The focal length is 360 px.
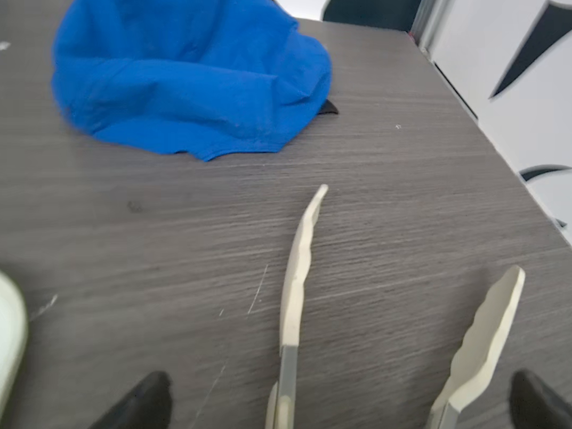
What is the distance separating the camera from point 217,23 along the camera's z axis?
11.93 inches

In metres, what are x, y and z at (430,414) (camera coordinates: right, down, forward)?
(0.067, 0.085, 0.163)

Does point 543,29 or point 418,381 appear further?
point 543,29

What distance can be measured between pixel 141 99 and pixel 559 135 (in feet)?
1.185

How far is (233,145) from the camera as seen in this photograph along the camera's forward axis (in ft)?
0.804

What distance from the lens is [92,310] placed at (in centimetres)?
18.2

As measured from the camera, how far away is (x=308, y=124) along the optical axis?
11.40 inches

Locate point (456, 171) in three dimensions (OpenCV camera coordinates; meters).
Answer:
(0.144, -0.034, 0.282)

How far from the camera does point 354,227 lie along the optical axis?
23.2cm

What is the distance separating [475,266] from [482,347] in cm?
7.2

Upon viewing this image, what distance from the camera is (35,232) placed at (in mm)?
203

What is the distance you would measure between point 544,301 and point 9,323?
0.918ft

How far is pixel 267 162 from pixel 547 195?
0.950ft

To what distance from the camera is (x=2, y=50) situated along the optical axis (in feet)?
0.951

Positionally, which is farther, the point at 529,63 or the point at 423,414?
the point at 529,63

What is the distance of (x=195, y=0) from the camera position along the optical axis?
0.904ft

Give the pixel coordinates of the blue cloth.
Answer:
[186, 54]

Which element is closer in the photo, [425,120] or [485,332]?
[485,332]
